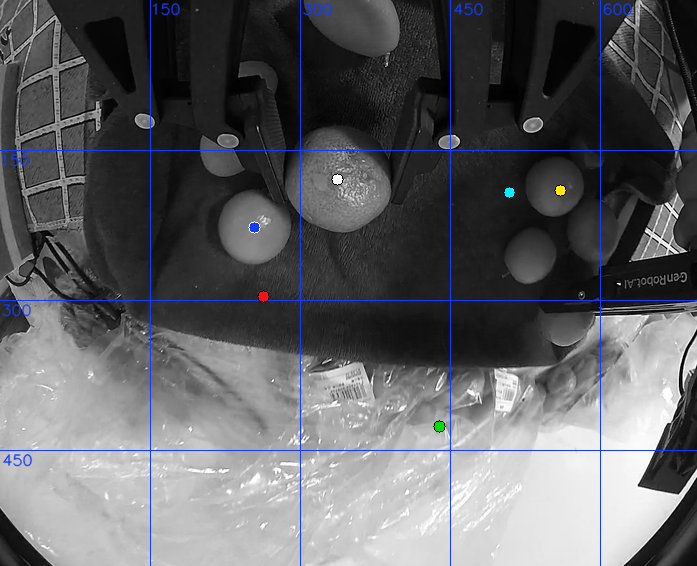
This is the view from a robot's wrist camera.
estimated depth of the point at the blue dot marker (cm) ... 12
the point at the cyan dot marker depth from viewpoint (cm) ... 14
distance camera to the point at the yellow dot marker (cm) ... 11
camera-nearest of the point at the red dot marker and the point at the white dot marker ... point at the white dot marker
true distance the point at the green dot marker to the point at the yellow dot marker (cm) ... 21
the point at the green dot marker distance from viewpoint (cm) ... 23
